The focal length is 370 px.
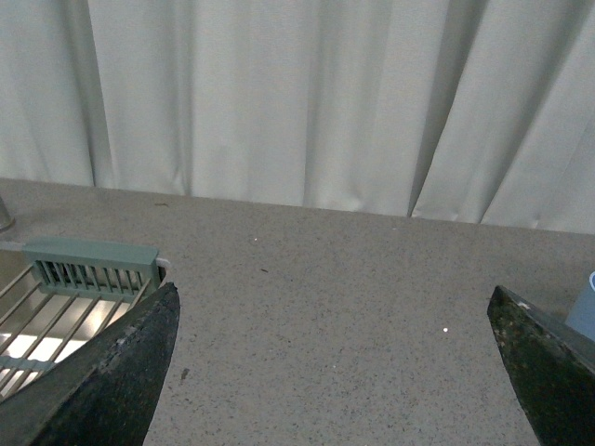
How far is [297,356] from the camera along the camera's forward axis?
398 millimetres

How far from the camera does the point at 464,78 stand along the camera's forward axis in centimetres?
51.2

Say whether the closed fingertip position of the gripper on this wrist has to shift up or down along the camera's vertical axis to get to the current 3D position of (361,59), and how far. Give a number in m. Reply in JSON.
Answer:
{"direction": "up", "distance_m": 0.259}

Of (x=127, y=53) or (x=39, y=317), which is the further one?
(x=127, y=53)

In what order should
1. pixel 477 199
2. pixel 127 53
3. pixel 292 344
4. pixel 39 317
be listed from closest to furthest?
pixel 292 344, pixel 39 317, pixel 127 53, pixel 477 199

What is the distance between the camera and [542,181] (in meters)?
0.589

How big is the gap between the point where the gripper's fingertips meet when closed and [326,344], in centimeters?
33.1

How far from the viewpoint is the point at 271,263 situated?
20.71 inches

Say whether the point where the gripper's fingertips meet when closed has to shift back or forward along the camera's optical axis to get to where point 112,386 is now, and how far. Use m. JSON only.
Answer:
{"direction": "back", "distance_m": 0.032}

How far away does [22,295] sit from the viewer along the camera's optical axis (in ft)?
1.596

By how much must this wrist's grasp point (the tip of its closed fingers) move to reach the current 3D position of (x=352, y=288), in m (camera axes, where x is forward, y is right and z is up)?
(0.391, 0.064, -0.061)

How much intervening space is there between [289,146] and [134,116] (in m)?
0.253

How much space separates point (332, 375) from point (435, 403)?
0.341 feet

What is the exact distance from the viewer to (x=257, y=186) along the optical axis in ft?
2.120

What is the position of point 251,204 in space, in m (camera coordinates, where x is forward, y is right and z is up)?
(0.654, -0.080, 0.041)

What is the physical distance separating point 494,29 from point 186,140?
18.90 inches

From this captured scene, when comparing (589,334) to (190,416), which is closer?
(190,416)

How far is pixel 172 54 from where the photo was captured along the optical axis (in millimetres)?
552

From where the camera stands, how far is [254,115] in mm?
576

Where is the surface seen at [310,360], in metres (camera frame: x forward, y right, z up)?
(0.396, 0.014, -0.140)

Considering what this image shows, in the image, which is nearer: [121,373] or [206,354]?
[121,373]

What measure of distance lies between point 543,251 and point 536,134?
0.188 m

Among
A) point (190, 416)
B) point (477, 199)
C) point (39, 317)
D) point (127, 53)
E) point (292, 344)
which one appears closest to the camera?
point (190, 416)

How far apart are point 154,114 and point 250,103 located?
6.23 inches

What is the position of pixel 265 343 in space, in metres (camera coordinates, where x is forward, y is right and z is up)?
(0.409, -0.035, -0.127)

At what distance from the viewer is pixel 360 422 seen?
343 millimetres

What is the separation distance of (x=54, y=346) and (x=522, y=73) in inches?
27.74
